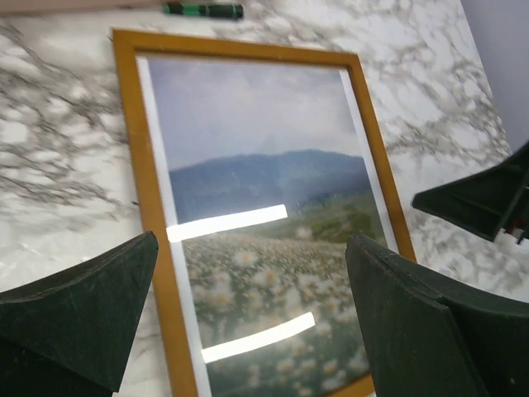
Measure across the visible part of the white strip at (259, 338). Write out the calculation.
Physical span: about 12.6 cm
Edges: (203, 358), (314, 319)
Span in pixels = sqrt((314 - 203)^2 + (358 - 319)^2) = 118 px
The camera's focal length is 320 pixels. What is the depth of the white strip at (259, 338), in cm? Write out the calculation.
Distance from the camera = focal length * physical span / span in pixels = 320 * 12.6 / 118 = 34.2 cm
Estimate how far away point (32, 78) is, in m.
0.300
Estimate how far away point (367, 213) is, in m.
0.429
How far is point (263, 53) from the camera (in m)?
0.416
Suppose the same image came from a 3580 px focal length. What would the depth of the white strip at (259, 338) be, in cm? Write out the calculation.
Distance from the camera = focal length * physical span / span in pixels = 3580 * 12.6 / 118 = 382.3 cm
